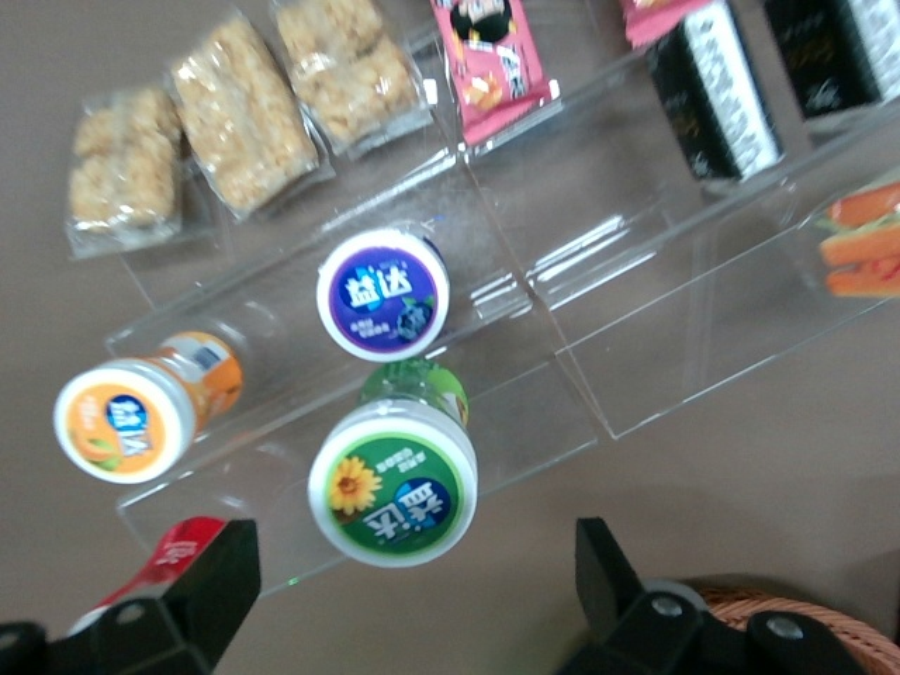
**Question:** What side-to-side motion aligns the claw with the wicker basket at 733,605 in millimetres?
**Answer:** right: 213

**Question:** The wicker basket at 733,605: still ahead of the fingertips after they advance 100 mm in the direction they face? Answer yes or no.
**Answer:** yes

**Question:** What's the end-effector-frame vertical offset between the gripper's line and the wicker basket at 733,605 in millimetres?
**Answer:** down: 173

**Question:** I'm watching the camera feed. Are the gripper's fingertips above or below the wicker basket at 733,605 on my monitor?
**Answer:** above

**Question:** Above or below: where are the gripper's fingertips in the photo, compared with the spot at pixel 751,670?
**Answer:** above

